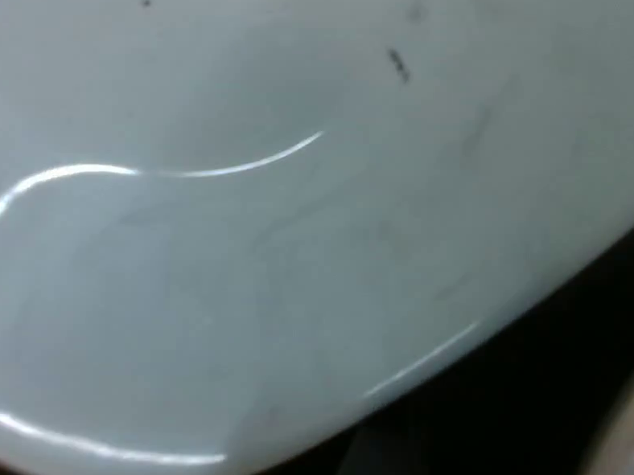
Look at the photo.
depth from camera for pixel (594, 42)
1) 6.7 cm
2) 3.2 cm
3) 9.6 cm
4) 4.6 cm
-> 3)
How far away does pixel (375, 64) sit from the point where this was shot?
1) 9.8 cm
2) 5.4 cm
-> 1)
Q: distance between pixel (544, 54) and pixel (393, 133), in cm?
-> 2.2 cm.
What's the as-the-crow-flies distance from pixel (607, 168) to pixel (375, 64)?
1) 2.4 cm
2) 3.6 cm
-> 2)
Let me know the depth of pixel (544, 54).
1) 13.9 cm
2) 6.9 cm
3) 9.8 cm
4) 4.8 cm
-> 3)
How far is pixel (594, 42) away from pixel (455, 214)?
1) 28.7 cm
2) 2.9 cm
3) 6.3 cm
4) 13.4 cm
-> 2)
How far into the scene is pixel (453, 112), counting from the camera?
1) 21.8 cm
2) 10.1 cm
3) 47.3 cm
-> 2)
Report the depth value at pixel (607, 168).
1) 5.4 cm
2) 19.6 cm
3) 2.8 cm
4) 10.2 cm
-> 4)
